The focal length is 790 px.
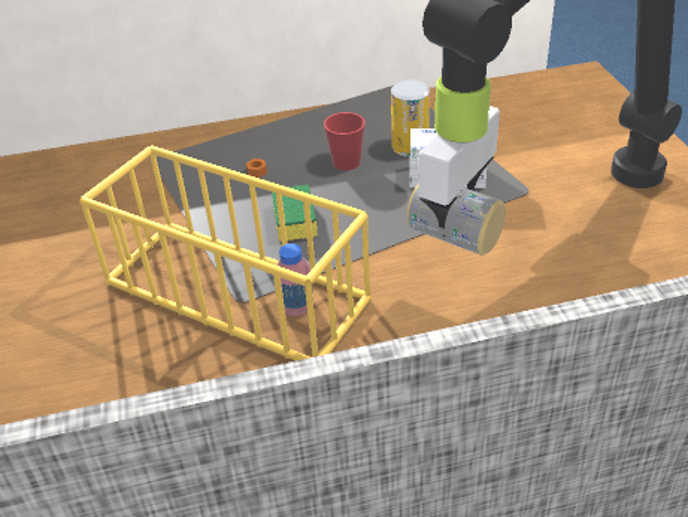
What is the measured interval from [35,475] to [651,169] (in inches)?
41.27

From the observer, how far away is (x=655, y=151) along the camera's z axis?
127.7 centimetres

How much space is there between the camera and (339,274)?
112.8cm

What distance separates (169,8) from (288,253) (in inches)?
30.98

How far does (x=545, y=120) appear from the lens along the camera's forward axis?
1476mm

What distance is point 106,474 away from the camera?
2.023ft

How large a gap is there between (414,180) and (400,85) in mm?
169

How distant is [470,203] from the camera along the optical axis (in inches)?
38.74

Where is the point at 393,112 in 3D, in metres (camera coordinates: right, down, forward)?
(0.085, -0.252, 1.360)

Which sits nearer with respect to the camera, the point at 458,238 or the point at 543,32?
the point at 458,238

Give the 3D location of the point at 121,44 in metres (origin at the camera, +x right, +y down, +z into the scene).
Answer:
(-0.458, -0.442, 1.630)

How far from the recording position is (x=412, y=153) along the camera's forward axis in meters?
1.285

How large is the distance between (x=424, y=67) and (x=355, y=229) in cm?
93.3

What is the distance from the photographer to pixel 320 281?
1.157 meters

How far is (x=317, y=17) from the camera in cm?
169.0

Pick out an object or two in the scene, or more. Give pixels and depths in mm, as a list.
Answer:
- can [408, 112]: 1337 mm
- cup [345, 144]: 1334 mm
- bottle [290, 289]: 1086 mm
